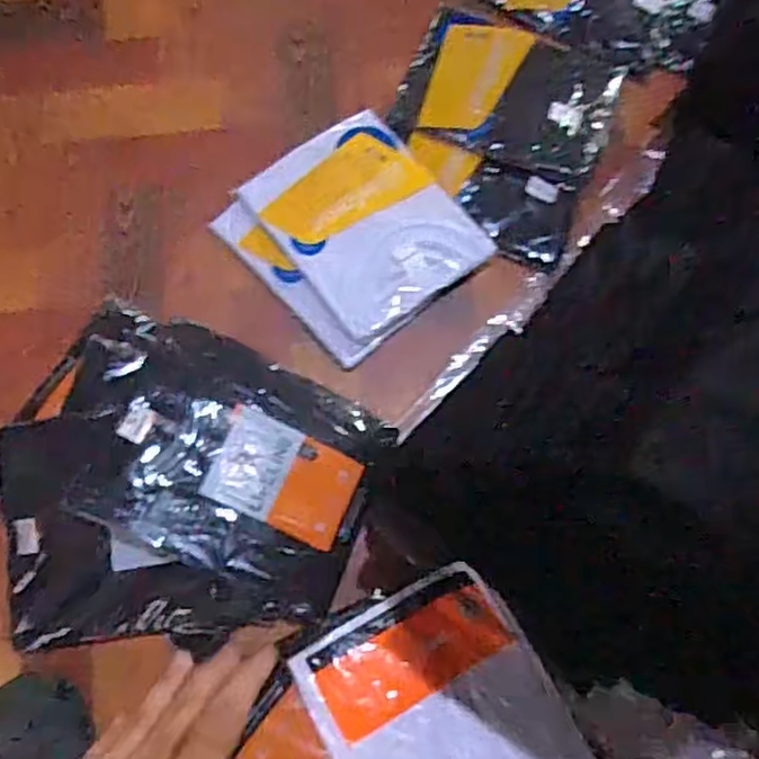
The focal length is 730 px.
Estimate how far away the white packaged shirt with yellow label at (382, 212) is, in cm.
82.3
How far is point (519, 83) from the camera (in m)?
0.88
